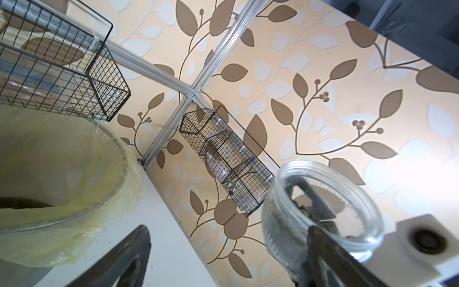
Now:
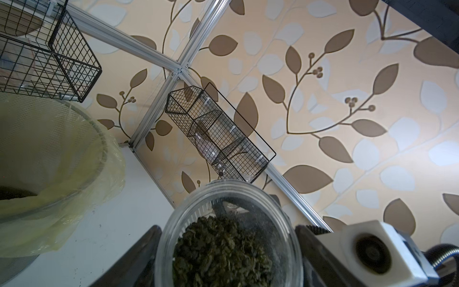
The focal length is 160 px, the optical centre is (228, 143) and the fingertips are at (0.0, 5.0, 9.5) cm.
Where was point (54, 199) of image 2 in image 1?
[82, 209]
